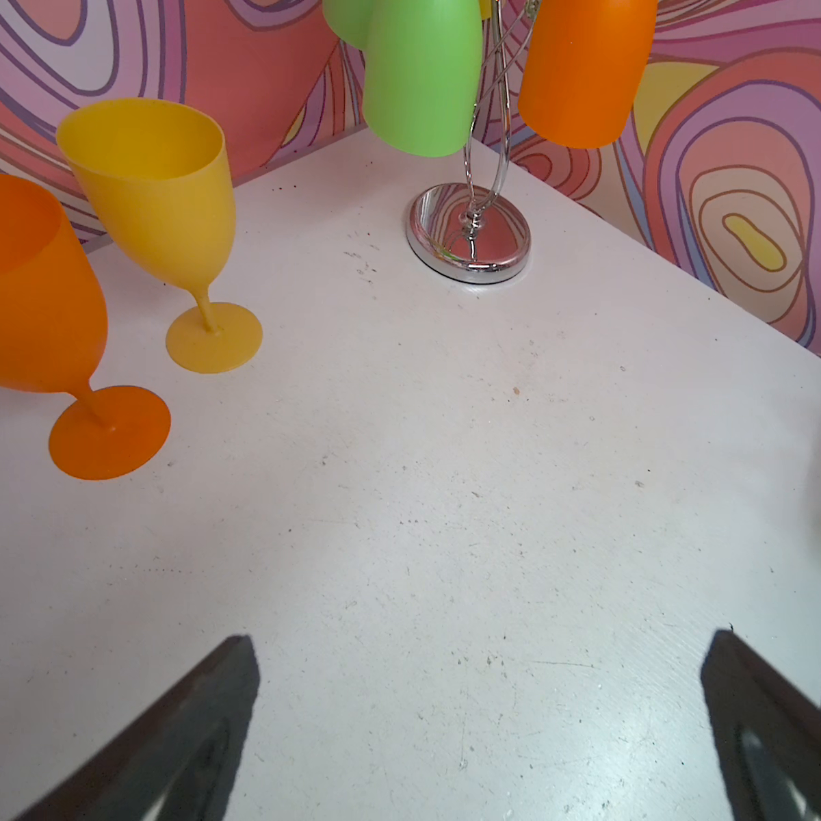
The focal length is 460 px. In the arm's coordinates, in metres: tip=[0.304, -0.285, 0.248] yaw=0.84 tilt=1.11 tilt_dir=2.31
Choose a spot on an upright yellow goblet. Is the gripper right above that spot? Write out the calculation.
Upright yellow goblet: pixel (152, 191)
Spot straight below the gripper: (393, 735)
Offset right in the image ≈ -0.165 m
Offset up in the image ≈ 0.226 m
Image right, in the arm's axes = (cos(yaw), sin(yaw)) = (cos(0.84), sin(0.84)) = (0.667, 0.745)
Image up, in the arm's axes = (-sin(yaw), cos(yaw)) = (-0.745, 0.667)
Move = offset right × image right + offset up × image up = -0.165 × (0.667, 0.745) + 0.226 × (-0.745, 0.667) = (-0.278, 0.028) m
Target = tip + move = (0.304, -0.285) + (-0.278, 0.028) = (0.026, -0.257) m
Length of the move = √((-0.278)² + 0.028²) = 0.279 m
Lined up (within 0.02 m)? 0.279 ≥ 0.02, so no
